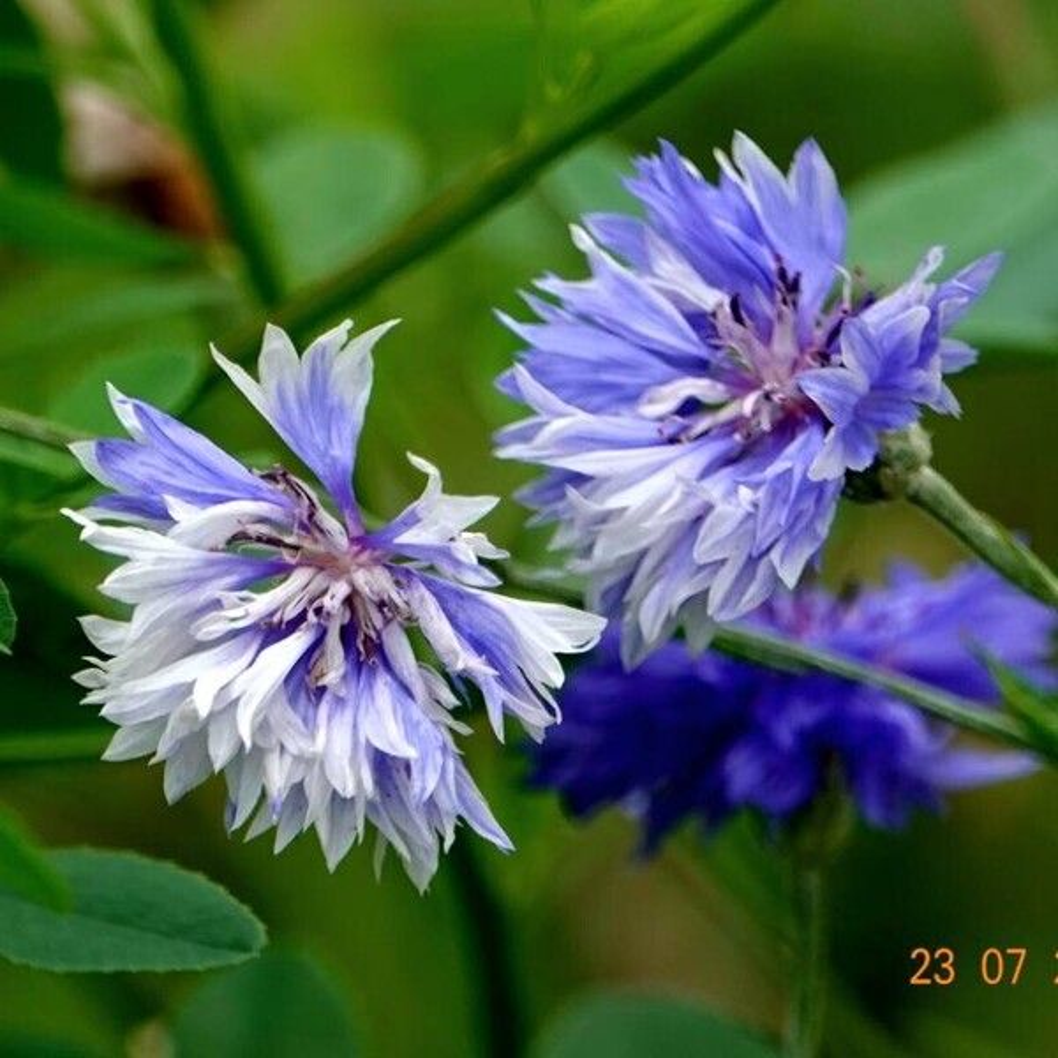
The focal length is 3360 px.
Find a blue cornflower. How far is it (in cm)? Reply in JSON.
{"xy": [305, 619], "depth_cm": 24.5}
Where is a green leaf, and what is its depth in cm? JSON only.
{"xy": [334, 191], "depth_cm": 40.3}
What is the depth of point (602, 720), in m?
0.300
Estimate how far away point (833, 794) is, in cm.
30.1
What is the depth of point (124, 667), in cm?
23.8
